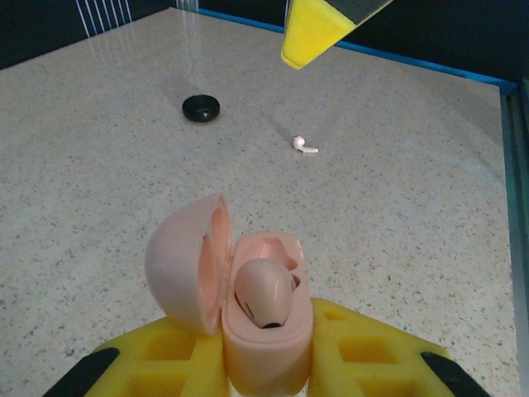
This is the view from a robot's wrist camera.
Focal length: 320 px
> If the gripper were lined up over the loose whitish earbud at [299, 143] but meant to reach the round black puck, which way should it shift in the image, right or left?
left
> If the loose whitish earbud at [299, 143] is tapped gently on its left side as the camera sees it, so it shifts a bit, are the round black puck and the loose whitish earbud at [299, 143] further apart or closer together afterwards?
further apart
